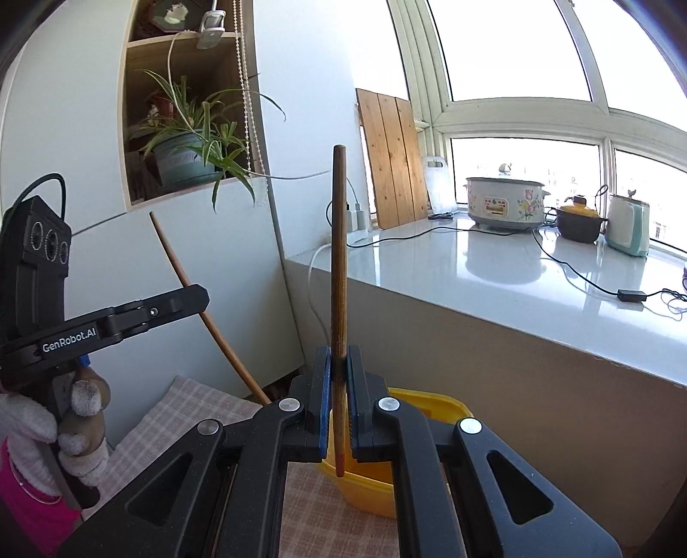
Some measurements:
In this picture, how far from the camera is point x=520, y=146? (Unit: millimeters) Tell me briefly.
From where the picture was taken, point x=520, y=146 is about 679 mm away.
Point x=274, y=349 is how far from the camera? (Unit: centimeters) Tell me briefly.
The estimated depth of point x=274, y=349 from the camera is 64.9 cm.
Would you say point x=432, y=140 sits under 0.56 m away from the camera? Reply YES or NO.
NO
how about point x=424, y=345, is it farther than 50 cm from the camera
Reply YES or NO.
NO
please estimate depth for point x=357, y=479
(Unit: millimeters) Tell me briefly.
From where the picture was taken, point x=357, y=479 is about 170 mm away.
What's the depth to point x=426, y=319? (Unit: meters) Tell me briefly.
The estimated depth of point x=426, y=319 from the camera is 0.339 m.
